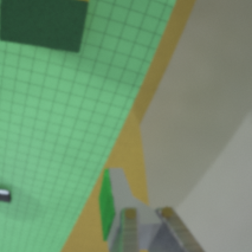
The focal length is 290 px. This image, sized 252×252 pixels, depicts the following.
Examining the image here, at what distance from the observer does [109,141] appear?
422 millimetres

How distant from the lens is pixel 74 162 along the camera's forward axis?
446mm

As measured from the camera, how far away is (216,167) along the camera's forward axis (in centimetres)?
77.9

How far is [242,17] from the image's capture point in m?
0.788

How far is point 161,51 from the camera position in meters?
1.290

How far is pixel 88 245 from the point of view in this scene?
7.603 ft

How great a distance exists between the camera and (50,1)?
26.9cm
